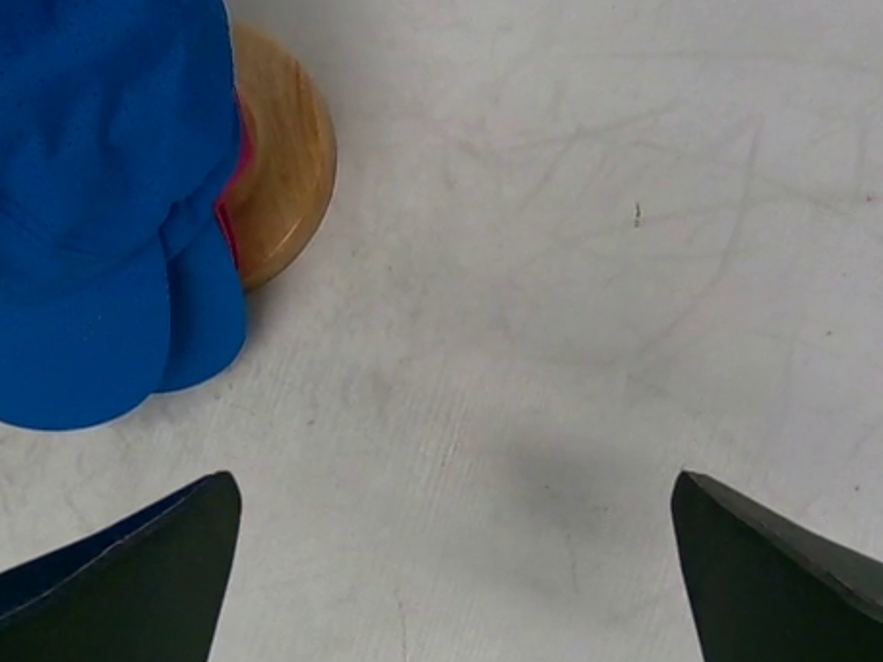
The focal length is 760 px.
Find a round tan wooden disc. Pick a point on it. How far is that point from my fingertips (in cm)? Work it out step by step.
Where the fingertips would meet: at (452, 495), depth: about 14.9 cm
Round tan wooden disc: at (277, 202), depth: about 39.3 cm
Ahead = object depth - fingertip depth = 39.3 - 14.9 = 24.4 cm
Right of the fingertips: about -9.3 cm
Down from the fingertips: about -12.4 cm
Straight-line distance = sqrt(ahead^2 + right^2 + down^2) = sqrt(24.4^2 + (-9.3)^2 + (-12.4)^2) = 28.9 cm
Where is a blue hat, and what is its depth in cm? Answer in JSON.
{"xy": [41, 136], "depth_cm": 23.1}
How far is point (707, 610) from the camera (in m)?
0.132
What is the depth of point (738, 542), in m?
0.116
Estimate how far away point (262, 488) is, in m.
0.407
